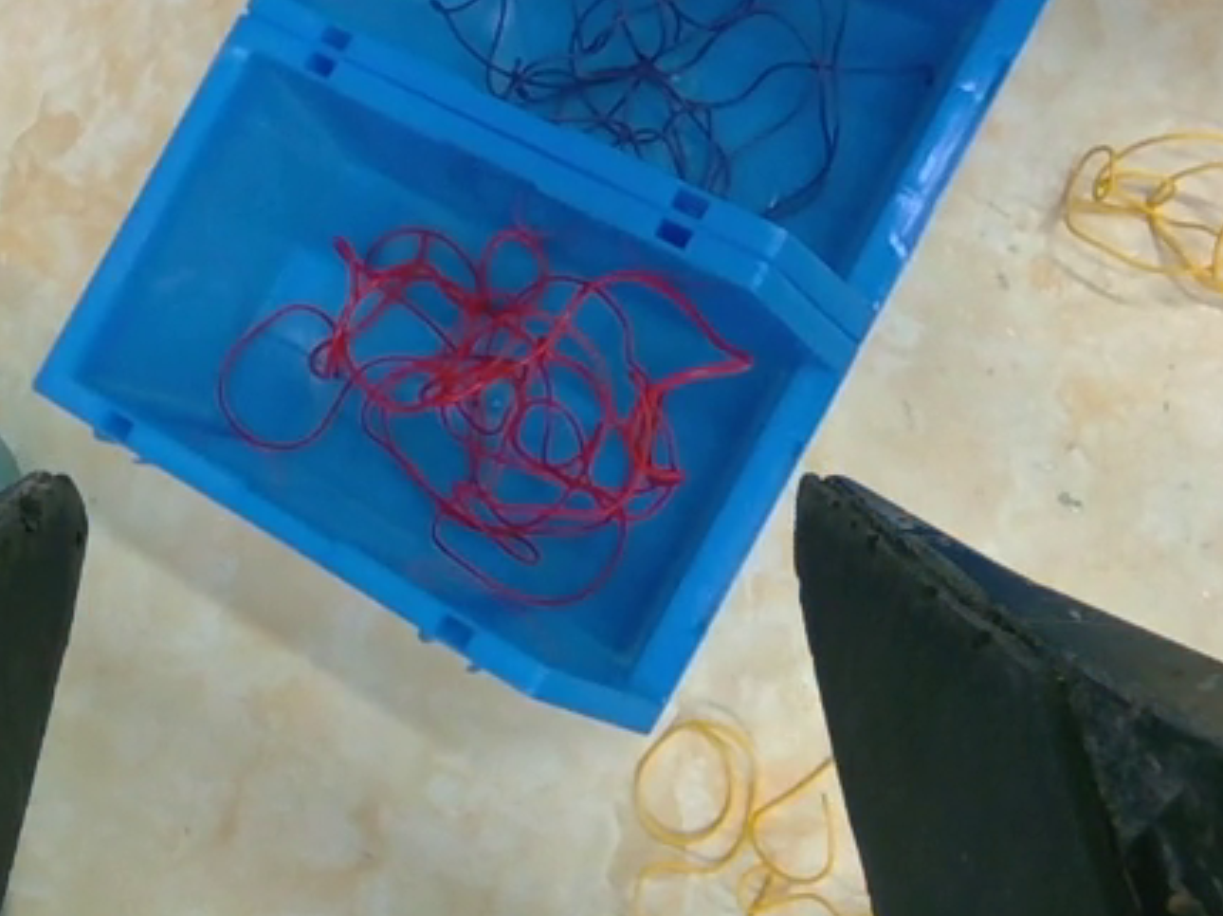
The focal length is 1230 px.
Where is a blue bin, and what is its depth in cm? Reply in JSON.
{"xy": [317, 157], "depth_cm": 50.1}
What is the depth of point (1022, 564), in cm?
44.9
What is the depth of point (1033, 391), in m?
0.457
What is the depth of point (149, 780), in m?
0.511
